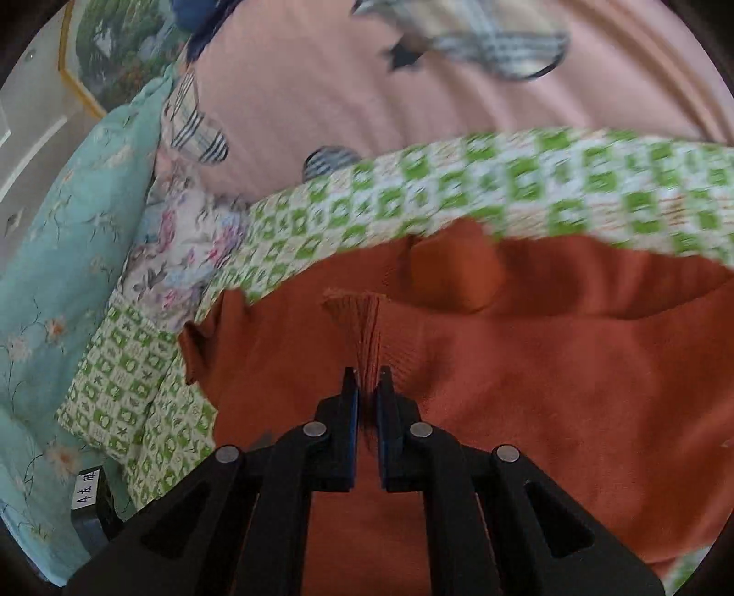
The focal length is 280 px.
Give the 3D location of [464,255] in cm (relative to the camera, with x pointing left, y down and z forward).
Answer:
(-7.7, -3.6, 20.7)

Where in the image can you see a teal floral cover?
[55, 256]

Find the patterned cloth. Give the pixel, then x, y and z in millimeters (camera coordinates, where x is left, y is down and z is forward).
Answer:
(458, 183), at (-99, -125, 266)

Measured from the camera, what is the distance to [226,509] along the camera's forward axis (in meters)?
0.045

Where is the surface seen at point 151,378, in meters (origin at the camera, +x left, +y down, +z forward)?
(0.446, 0.160, 0.449)

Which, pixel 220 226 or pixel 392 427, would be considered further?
pixel 220 226

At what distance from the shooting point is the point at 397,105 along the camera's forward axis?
10.27 inches

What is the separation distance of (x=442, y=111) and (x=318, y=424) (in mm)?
311

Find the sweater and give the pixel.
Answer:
(550,366)

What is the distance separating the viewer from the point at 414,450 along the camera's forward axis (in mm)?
70

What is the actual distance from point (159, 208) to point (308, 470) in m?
0.695

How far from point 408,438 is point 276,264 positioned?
37.7 cm

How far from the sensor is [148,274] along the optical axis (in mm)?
483

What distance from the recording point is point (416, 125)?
0.276m

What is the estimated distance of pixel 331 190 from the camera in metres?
0.380

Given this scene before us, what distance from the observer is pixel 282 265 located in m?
0.396

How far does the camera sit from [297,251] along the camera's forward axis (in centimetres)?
39.5

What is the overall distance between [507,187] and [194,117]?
19.86 inches

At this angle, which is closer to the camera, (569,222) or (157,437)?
(569,222)

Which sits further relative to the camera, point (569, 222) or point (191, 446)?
point (191, 446)
